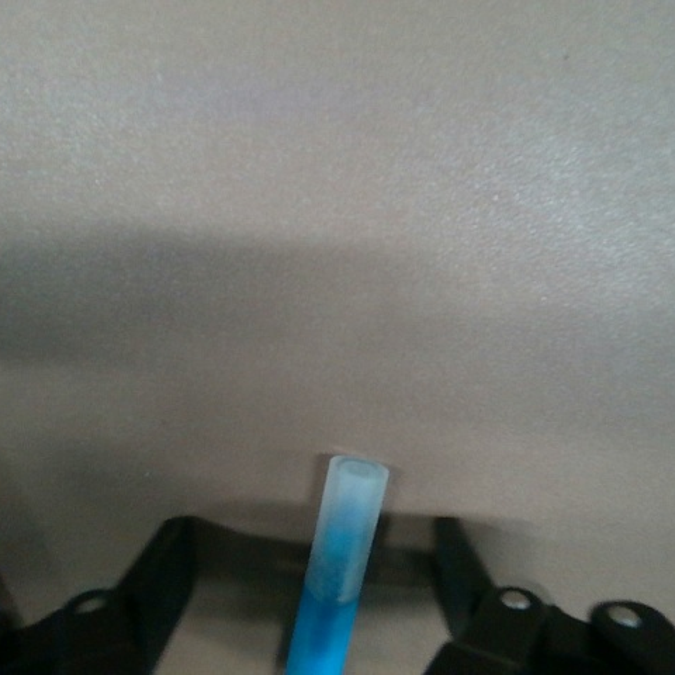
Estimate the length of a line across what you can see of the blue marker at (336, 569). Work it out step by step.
Real size ≈ 1.4 cm
Endpoints: (308, 563), (364, 576)
Apparent size = √((364 − 308)² + (576 − 563)²) = 57 px
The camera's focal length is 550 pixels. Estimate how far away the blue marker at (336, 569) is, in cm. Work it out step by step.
Depth = focal length × real size ÷ apparent size = 550 × 1.4 ÷ 57 = 13.5 cm
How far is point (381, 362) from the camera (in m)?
0.136
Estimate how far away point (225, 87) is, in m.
0.126
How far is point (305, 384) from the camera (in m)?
0.137
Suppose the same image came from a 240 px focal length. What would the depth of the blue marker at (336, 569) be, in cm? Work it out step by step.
Depth = focal length × real size ÷ apparent size = 240 × 1.4 ÷ 57 = 5.9 cm
